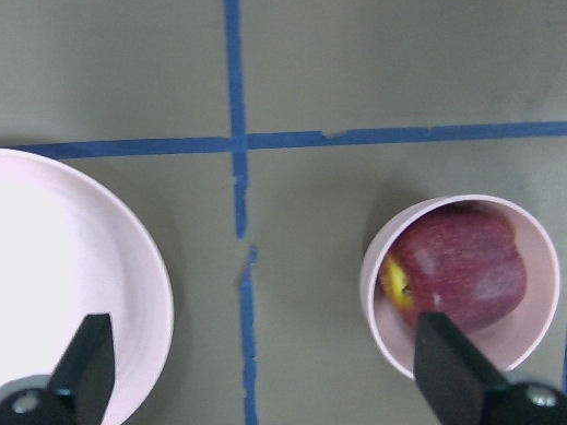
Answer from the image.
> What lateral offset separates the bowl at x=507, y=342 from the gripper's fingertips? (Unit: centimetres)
16.2 centimetres right, approximately.
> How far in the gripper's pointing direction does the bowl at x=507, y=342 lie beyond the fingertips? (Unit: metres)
Still 0.153 metres.
